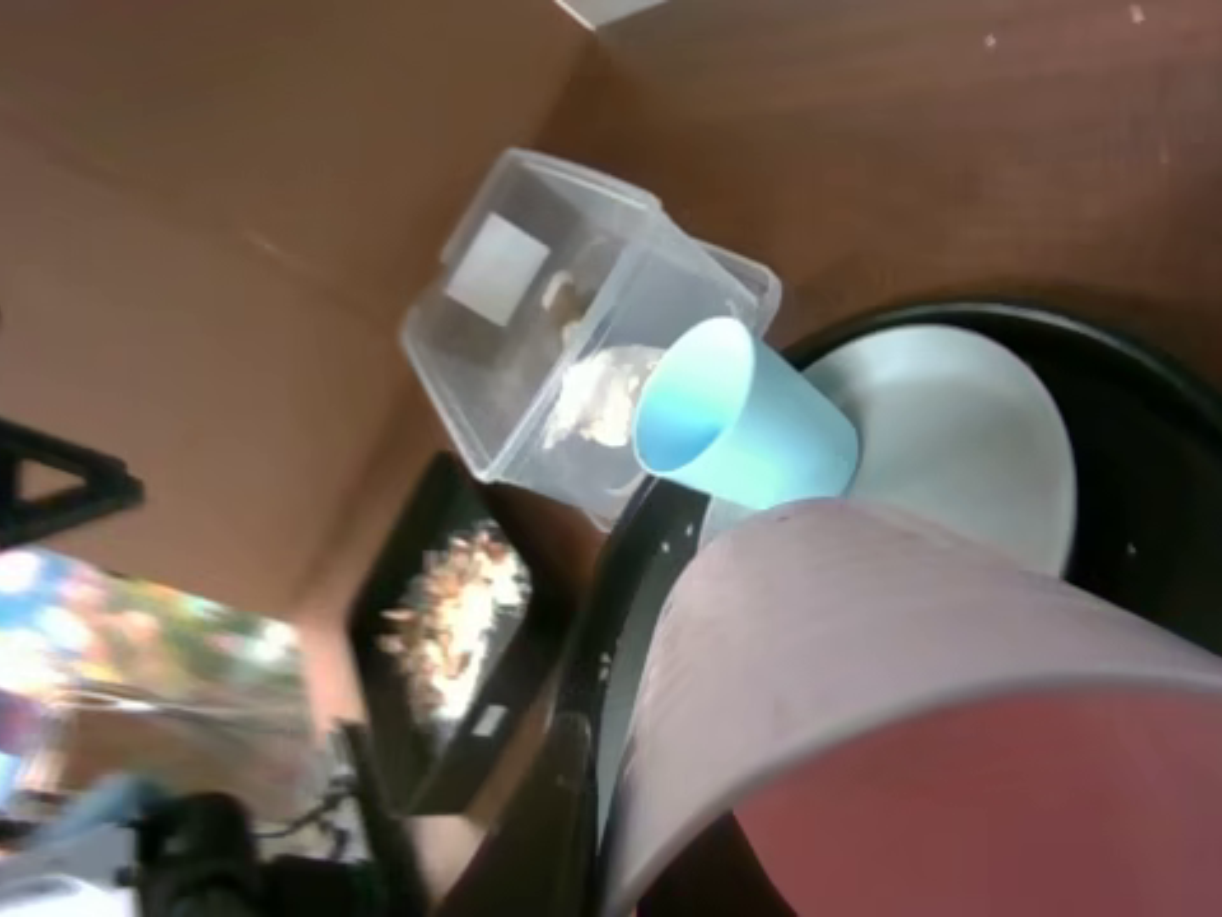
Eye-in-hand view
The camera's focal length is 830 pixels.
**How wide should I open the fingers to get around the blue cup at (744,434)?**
6.5 cm.

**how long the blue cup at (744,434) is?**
10.3 cm.

